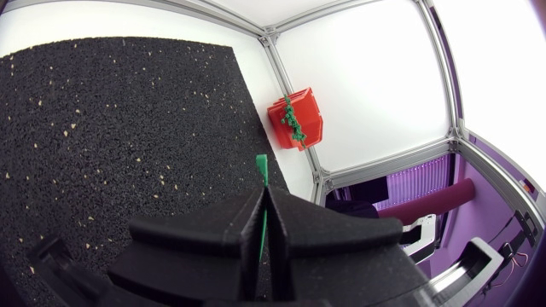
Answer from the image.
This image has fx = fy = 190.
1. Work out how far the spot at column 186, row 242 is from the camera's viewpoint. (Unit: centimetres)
3.6 centimetres.
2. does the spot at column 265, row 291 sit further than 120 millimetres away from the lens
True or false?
True.
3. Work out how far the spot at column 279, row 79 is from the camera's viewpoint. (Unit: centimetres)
78.2 centimetres.
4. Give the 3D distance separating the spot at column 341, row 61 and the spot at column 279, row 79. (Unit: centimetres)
27.4 centimetres.
